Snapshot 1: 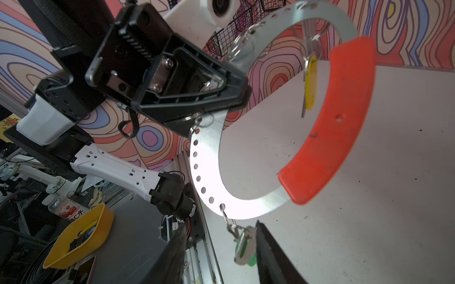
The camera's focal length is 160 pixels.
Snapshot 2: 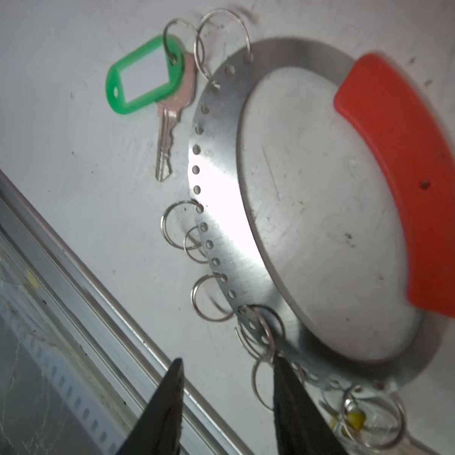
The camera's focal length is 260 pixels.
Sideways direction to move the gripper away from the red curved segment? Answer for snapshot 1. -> left
